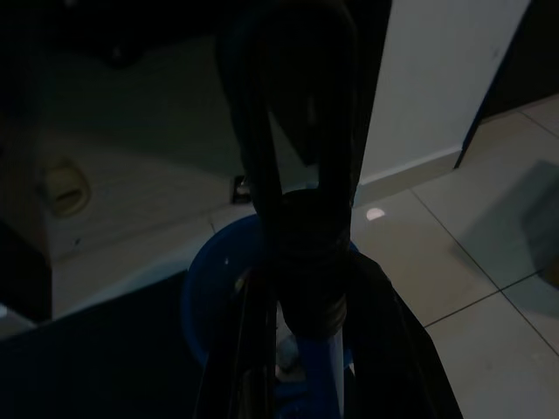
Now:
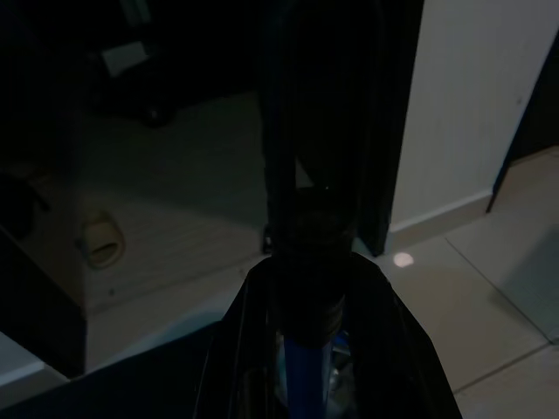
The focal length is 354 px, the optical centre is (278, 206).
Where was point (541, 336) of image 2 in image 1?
[492, 285]
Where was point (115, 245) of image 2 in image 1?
[79, 193]
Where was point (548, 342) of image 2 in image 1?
[497, 290]
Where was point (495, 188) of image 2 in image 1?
[465, 144]
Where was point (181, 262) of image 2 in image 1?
[149, 211]
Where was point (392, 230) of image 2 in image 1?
[362, 183]
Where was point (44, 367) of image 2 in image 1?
[8, 313]
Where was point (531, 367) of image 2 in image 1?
[479, 311]
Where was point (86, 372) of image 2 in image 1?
[54, 317]
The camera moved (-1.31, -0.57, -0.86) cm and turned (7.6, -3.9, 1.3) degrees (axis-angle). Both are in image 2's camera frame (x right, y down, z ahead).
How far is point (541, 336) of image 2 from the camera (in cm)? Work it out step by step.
In image 1: (492, 285)
Lens distortion: small
Corrected for the turn = (492, 285) rotated by (-7.6, 3.9, -1.3) degrees = (538, 335)
Parallax in x = 538 - 541 = -3 px, too small to triangulate
Depth ≈ 73.9 cm
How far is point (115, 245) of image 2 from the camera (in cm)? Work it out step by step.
In image 1: (79, 193)
Lens distortion: small
Corrected for the turn = (79, 193) rotated by (-7.6, 3.9, -1.3) degrees = (109, 244)
Parallax in x = 109 - 115 = -6 px, too small to triangulate
Depth ≈ 99.6 cm
